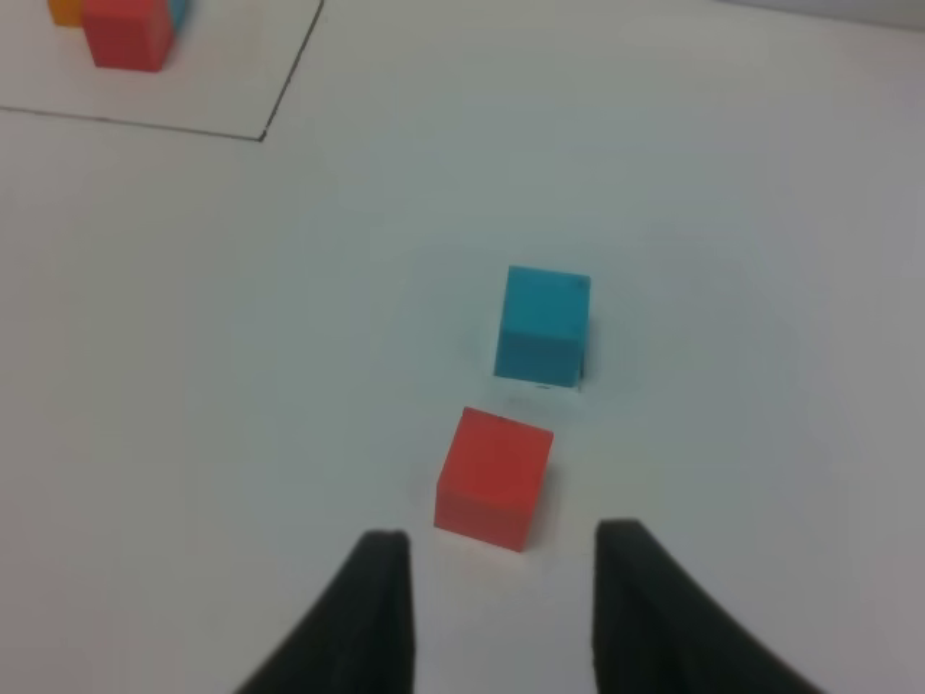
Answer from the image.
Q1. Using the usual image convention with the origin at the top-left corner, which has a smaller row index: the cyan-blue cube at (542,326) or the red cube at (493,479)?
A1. The cyan-blue cube

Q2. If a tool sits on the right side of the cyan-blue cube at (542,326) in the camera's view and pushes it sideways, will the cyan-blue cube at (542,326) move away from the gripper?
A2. No

